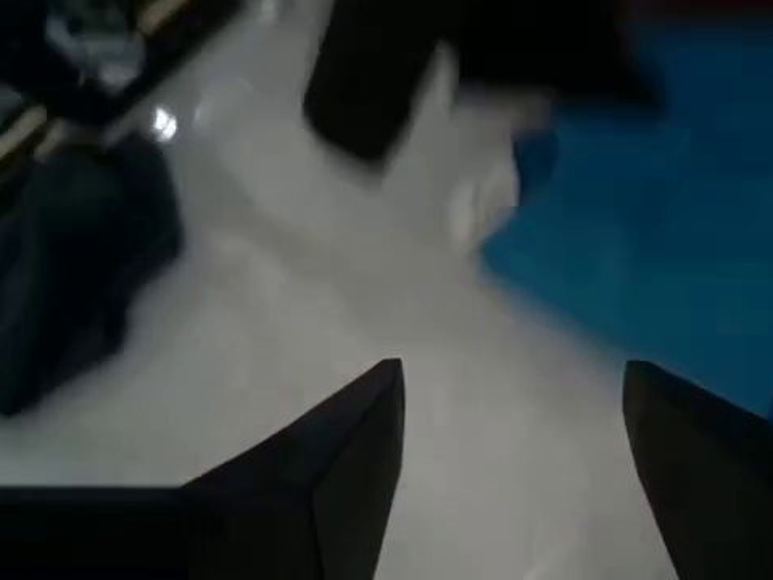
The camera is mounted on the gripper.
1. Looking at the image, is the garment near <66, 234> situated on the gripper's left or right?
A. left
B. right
A. left
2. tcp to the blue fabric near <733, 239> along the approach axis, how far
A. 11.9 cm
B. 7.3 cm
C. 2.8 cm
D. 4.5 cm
A. 11.9 cm
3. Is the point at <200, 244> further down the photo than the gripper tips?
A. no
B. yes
A. no
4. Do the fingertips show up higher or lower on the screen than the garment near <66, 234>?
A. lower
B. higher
A. lower
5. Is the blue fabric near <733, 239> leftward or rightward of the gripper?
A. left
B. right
B. right
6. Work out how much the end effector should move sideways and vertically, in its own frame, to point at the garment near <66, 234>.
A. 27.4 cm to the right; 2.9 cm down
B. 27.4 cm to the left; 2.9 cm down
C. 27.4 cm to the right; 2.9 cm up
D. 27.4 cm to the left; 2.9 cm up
B. 27.4 cm to the left; 2.9 cm down
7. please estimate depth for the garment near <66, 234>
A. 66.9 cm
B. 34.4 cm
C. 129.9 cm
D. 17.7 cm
B. 34.4 cm
